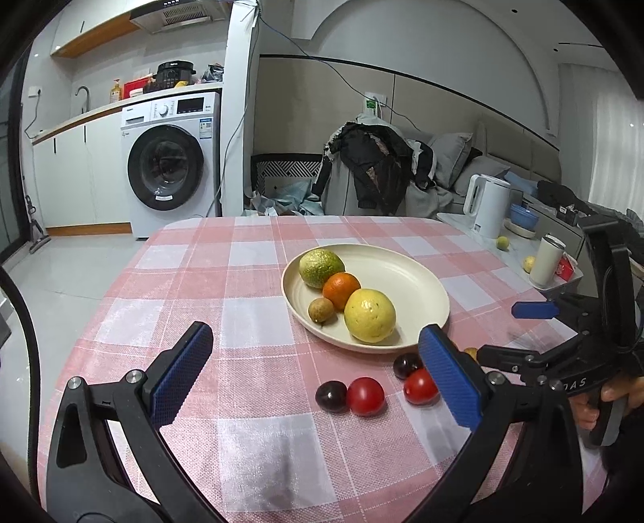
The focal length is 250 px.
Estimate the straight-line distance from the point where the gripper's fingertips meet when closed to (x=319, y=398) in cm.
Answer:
10.9

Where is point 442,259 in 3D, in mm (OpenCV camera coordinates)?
(252, 14, 447)

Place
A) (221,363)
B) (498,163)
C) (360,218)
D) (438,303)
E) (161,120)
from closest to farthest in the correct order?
(221,363) → (438,303) → (360,218) → (161,120) → (498,163)

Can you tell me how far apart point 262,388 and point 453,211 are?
1.680 metres

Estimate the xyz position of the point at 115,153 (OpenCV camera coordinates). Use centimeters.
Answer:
(-144.8, -72.2, 123.8)

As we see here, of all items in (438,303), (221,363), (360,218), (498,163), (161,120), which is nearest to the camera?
(221,363)

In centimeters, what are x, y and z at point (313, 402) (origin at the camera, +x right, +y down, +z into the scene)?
(-0.2, 13.7, 19.8)

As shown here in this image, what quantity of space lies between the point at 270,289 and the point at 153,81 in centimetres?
204.2

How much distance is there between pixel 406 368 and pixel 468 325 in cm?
14.0

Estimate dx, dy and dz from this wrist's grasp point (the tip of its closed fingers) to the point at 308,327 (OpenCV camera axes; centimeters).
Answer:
(-0.8, 4.4, 12.3)

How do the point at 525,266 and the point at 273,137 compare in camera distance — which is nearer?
the point at 525,266

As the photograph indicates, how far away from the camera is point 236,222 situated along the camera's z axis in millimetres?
568

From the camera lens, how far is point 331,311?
289 mm

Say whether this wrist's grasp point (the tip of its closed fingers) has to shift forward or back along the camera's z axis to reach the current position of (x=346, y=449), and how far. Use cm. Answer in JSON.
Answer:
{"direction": "forward", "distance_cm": 2.5}

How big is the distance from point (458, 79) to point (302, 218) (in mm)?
2575

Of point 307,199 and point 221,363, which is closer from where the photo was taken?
point 221,363

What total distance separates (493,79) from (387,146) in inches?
85.72

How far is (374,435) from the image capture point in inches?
6.60

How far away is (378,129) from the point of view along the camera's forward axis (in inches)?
52.79

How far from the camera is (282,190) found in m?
2.107

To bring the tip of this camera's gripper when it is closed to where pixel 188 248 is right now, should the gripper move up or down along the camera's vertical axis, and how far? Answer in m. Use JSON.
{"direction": "up", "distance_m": 0.044}

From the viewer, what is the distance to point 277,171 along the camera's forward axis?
2048 mm

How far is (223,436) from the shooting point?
0.505 ft

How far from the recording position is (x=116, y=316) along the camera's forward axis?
254mm

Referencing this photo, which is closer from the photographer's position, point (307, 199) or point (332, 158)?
point (332, 158)

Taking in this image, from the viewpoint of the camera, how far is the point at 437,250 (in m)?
0.486

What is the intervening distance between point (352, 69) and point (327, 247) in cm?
207.2
